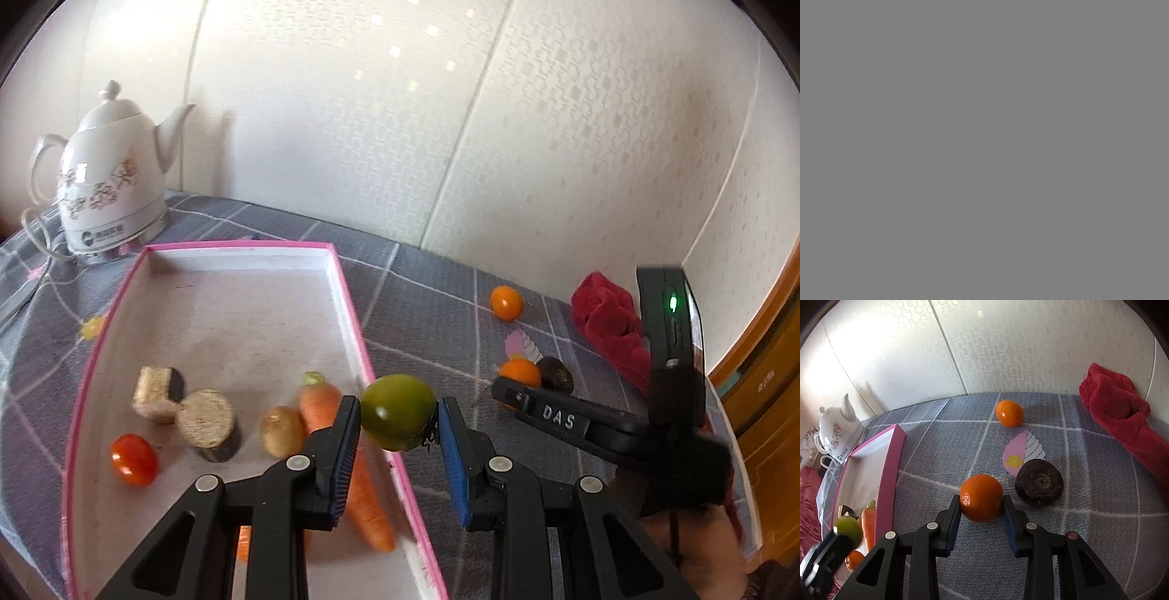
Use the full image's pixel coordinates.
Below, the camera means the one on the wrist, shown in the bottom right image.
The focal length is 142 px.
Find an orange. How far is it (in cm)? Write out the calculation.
Position in the image: (981, 498)
Endpoints: (981, 473), (981, 522)
Apparent size = 522 - 473 = 49 px
Physical size: about 4.0 cm
Depth = focal length * physical size / apparent size = 142 * 4.0 / 49 = 11.6 cm
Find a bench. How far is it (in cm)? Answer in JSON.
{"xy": [1088, 531], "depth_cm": 8.8}
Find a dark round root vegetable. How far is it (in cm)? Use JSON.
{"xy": [1040, 482], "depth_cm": 10.8}
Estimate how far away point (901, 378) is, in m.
0.254
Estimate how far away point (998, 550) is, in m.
0.104
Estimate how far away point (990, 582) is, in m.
0.088
